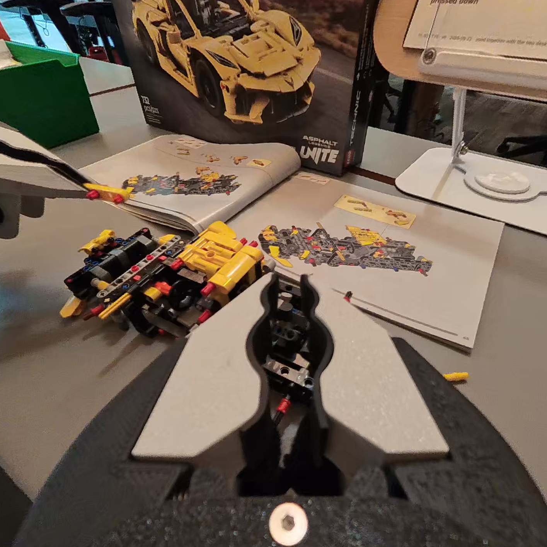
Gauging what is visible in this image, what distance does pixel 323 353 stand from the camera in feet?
0.323

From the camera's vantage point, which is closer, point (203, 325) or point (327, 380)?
point (327, 380)

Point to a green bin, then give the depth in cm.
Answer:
(23, 99), 48.1 cm

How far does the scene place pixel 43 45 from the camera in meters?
3.687

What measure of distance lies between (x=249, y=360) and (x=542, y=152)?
104.66 inches

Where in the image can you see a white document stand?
(505, 195)

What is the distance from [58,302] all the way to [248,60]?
35.6 centimetres

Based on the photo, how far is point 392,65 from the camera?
0.339m

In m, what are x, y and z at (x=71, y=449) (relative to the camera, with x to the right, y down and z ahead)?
(-0.042, 0.037, 0.063)

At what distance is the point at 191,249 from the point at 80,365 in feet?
0.385

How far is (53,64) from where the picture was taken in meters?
0.496

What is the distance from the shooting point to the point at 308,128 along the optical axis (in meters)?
0.422

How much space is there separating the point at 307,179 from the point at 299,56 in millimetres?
130

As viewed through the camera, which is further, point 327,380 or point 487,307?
point 487,307

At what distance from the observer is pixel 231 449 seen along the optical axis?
0.209 feet

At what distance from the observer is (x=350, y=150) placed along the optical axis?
42.2 centimetres

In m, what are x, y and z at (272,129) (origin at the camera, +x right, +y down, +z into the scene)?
(0.001, -0.192, 0.453)

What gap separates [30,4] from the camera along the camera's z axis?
1313mm

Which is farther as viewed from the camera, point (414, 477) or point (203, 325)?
point (203, 325)
